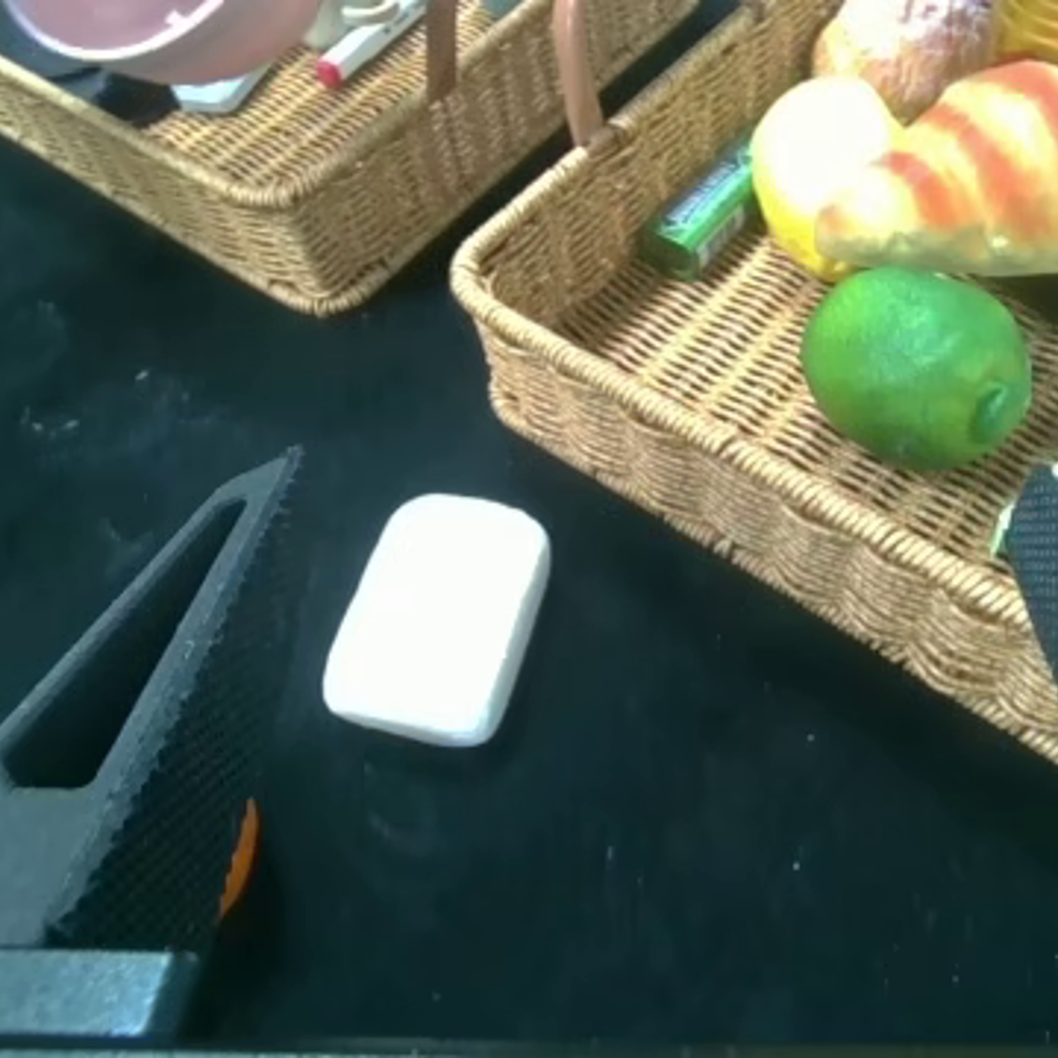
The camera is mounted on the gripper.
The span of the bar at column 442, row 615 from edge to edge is 2.5 inches.
